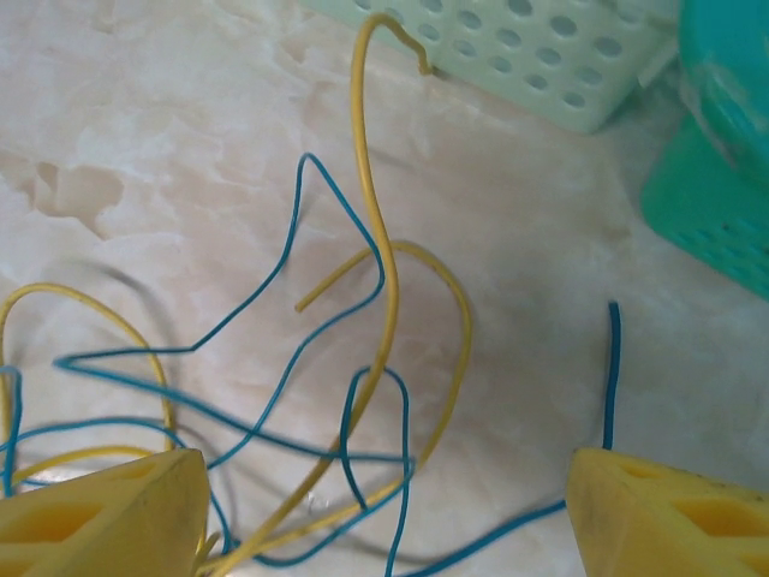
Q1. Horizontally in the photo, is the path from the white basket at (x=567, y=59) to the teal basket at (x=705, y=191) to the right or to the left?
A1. Right

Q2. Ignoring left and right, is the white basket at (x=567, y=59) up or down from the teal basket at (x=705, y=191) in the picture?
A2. Up

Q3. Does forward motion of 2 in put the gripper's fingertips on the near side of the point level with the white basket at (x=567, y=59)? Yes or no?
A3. Yes

